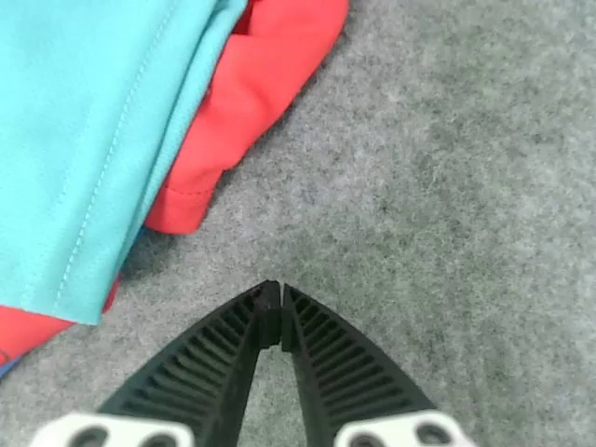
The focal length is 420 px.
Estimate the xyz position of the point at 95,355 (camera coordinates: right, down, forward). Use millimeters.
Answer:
(-66, 45, 140)

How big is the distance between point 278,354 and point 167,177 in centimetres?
6.8

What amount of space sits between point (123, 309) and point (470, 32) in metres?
0.150

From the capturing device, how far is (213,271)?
14.0 cm

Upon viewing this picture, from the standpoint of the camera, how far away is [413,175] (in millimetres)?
141

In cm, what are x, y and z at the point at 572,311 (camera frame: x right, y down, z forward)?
(8.9, 2.9, 13.6)

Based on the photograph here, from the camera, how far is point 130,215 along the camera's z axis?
0.130m

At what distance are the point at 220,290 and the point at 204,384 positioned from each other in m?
0.054

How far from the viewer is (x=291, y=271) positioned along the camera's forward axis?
0.457ft

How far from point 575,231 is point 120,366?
155 millimetres

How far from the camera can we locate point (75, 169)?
5.09 inches

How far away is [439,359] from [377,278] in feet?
0.106

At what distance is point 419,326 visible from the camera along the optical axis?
0.452 feet

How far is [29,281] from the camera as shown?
126 mm

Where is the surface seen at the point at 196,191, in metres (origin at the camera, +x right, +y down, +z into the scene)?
(-0.032, -0.009, 0.140)

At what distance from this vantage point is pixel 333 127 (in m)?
0.142

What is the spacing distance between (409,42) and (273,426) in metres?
0.134

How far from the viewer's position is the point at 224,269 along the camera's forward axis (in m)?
0.140
